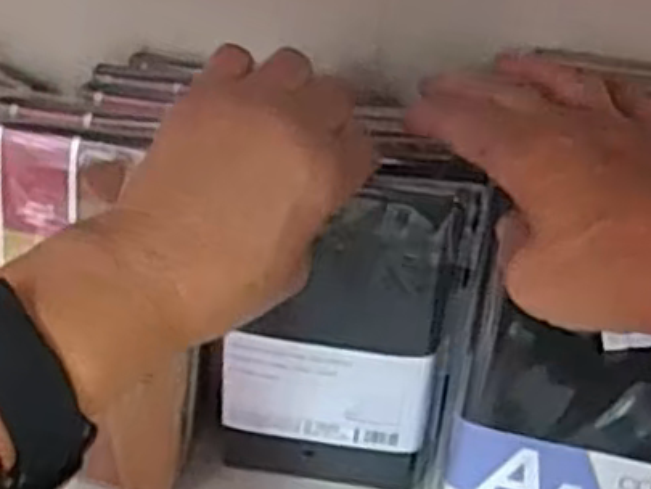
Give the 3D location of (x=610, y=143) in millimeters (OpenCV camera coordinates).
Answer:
(98, -35, 348)

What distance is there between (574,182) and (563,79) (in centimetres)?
7.9

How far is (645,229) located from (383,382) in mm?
194

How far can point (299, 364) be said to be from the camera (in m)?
0.480

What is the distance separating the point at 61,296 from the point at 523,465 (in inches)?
9.69

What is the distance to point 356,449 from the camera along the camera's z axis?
1.645ft

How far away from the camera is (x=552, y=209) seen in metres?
0.332

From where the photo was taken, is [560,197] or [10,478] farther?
[560,197]

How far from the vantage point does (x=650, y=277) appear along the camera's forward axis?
301 millimetres

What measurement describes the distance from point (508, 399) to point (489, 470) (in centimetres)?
3.5

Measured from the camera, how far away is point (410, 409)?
485mm

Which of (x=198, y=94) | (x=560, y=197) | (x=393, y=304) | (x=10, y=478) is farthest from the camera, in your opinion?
(x=393, y=304)

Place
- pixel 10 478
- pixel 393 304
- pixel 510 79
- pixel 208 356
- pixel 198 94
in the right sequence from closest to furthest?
pixel 10 478 < pixel 198 94 < pixel 510 79 < pixel 393 304 < pixel 208 356

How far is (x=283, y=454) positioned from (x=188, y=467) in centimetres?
5.1

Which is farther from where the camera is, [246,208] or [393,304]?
[393,304]

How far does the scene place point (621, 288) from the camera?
0.307 m

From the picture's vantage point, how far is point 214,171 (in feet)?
1.126

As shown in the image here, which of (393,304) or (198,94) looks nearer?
(198,94)

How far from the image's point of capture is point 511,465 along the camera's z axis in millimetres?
459

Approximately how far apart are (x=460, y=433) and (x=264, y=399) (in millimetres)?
96

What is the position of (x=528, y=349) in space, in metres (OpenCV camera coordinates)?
(0.094, 0.049, 0.472)

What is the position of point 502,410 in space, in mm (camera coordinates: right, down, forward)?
(83, 78, 477)

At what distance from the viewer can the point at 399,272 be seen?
45.6 cm
